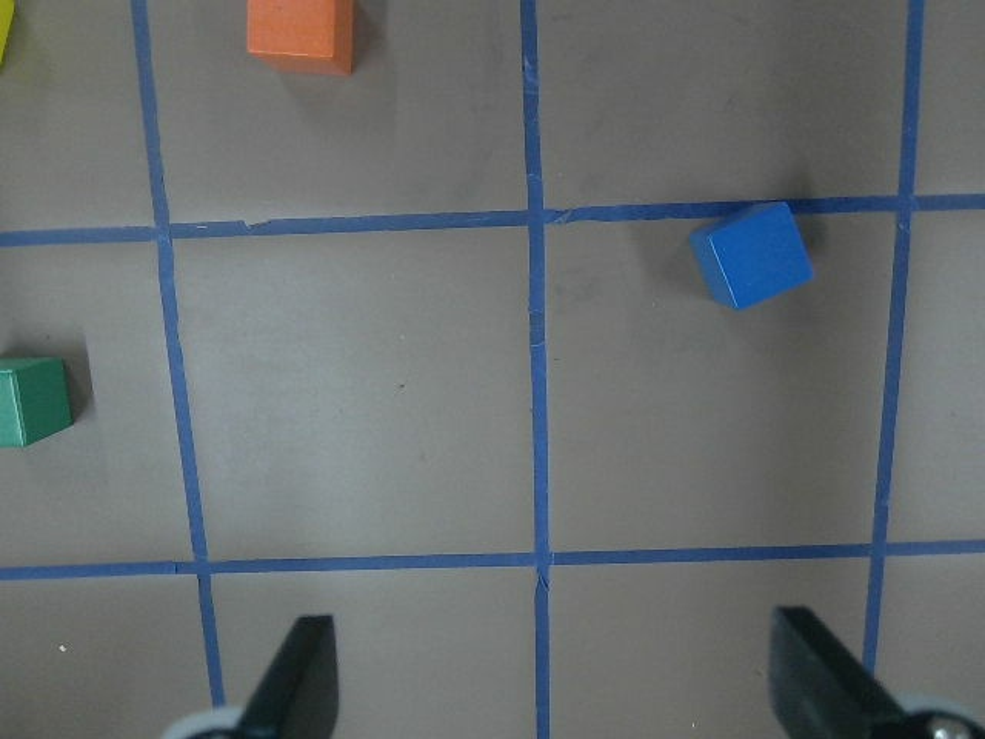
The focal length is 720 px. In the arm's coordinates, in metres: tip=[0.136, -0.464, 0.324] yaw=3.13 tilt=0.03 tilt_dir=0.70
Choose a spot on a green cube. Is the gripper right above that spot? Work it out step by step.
Green cube: at (36, 411)
Where the gripper would land: (524, 392)
Error right in the picture ≈ -0.315 m
Error up in the picture ≈ -0.001 m
Picture right, in the arm's axes = (cos(yaw), sin(yaw)) = (cos(3.13), sin(3.13)) = (-1.000, 0.012)
Picture up, in the arm's axes = (-sin(yaw), cos(yaw)) = (-0.012, -1.000)
Move = error right × picture right + error up × picture up = -0.315 × (-1.000, 0.012) + (-0.001) × (-0.012, -1.000) = (0.315, -0.003) m
New position = tip + move = (0.136, -0.464) + (0.315, -0.003) = (0.451, -0.467) m
Distance to move = √(0.315² + (-0.003)²) = 0.315 m
Lined up (within 0.02 m)? 0.315 ≥ 0.02, so no
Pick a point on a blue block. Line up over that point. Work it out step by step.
Blue block: at (750, 254)
Where the gripper would land: (524, 392)
Error right in the picture ≈ 0.132 m
Error up in the picture ≈ 0.088 m
Picture right, in the arm's axes = (cos(yaw), sin(yaw)) = (cos(3.13), sin(3.13)) = (-1.000, 0.012)
Picture up, in the arm's axes = (-sin(yaw), cos(yaw)) = (-0.012, -1.000)
Move = error right × picture right + error up × picture up = 0.132 × (-1.000, 0.012) + 0.088 × (-0.012, -1.000) = (-0.133, -0.086) m
New position = tip + move = (0.136, -0.464) + (-0.133, -0.086) = (0.003, -0.550) m
Distance to move = √((-0.133)² + (-0.086)²) = 0.158 m
Lined up already (within 0.02 m)? 0.158 ≥ 0.02, so no
